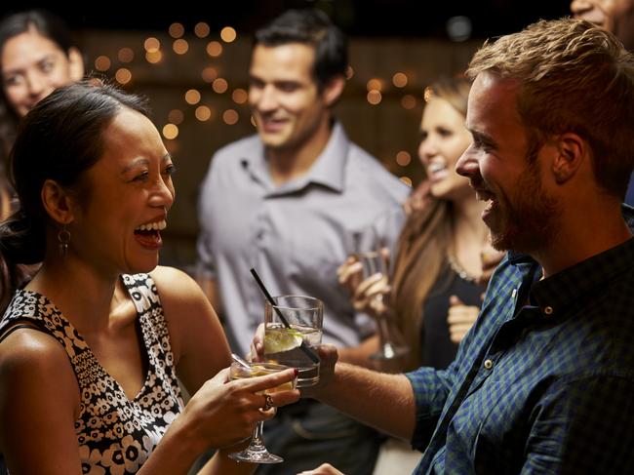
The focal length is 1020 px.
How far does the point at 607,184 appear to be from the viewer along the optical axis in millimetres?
1801

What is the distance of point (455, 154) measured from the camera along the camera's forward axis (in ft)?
12.1

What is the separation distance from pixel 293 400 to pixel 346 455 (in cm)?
171

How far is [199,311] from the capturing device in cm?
227

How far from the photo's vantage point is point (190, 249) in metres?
5.59

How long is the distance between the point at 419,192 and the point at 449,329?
70cm

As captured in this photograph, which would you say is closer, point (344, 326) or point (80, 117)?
point (80, 117)

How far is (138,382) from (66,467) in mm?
320

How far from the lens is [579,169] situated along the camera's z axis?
1.78 m

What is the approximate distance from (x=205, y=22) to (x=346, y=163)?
159 centimetres

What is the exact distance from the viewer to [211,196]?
4598 mm

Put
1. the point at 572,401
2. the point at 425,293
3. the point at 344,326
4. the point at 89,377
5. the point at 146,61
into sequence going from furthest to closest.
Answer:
the point at 146,61
the point at 344,326
the point at 425,293
the point at 89,377
the point at 572,401

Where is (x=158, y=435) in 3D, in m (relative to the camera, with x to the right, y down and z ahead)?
(-0.32, 0.40, 2.05)

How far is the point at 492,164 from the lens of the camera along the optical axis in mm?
1845

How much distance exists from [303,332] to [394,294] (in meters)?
1.47

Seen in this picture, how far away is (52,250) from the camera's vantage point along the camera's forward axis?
82.0 inches

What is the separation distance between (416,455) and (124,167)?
68.7 inches

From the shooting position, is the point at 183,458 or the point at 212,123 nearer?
the point at 183,458

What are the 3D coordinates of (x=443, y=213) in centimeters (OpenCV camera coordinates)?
(45, -9, 364)

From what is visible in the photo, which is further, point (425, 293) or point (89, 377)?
point (425, 293)

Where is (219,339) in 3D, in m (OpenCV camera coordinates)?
(-0.22, 0.23, 2.29)

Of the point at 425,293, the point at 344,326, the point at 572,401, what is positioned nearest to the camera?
the point at 572,401

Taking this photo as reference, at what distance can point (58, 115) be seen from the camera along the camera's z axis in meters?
2.02
